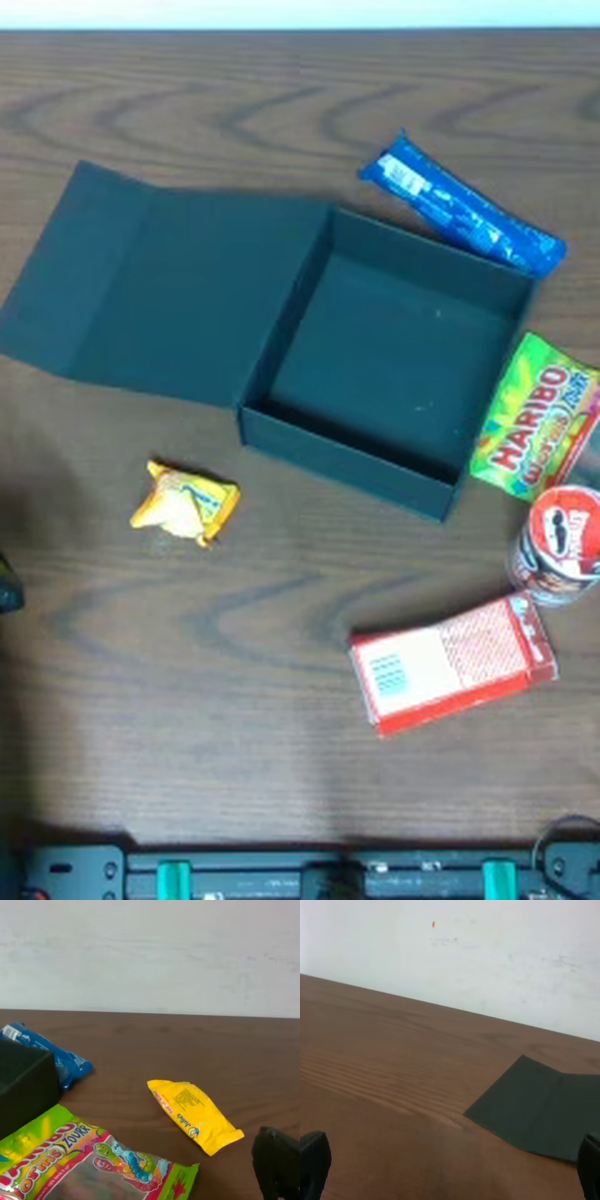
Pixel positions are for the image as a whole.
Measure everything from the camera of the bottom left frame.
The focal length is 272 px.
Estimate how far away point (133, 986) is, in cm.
58.4
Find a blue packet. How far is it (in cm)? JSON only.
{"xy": [69, 1064], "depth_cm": 38.4}
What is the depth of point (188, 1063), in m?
0.45
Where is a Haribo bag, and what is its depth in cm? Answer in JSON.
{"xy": [84, 1167], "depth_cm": 24.6}
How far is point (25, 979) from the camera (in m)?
0.59
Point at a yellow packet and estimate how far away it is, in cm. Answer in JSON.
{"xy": [193, 1115], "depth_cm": 31.1}
